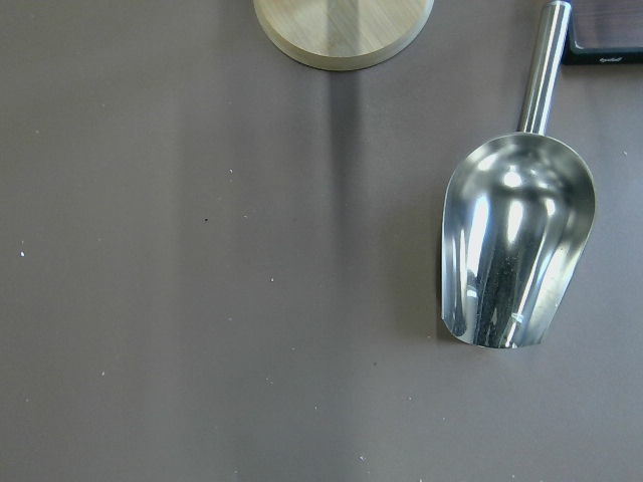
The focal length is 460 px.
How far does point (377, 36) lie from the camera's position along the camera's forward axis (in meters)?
0.36

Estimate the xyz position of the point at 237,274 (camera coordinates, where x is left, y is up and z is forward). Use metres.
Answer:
(0.064, -0.027, 0.350)

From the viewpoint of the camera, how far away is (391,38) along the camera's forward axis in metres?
0.36

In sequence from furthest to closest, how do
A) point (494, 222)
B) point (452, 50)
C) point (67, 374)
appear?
point (452, 50), point (67, 374), point (494, 222)

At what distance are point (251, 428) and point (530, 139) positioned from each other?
10.84 inches

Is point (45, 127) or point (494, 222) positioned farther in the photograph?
point (45, 127)

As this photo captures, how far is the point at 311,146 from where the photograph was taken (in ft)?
1.20

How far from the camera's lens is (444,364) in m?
0.33

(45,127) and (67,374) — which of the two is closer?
(67,374)

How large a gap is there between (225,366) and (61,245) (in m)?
0.16

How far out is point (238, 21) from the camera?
15.28 inches

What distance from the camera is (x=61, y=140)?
1.246ft

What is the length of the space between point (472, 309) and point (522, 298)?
0.03 meters

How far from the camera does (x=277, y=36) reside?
1.216ft

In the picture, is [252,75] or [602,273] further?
[252,75]

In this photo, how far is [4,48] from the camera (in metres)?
0.40

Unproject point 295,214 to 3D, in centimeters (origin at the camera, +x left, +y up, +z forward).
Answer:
(2.1, 1.9, 35.6)

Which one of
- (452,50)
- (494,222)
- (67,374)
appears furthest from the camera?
(452,50)

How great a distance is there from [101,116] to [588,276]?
1.299ft

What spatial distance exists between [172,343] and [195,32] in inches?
10.04

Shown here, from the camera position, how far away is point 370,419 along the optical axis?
1.071ft

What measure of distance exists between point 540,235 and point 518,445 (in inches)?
5.68

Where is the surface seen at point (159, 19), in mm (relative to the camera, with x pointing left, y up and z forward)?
(139, 187, 393)
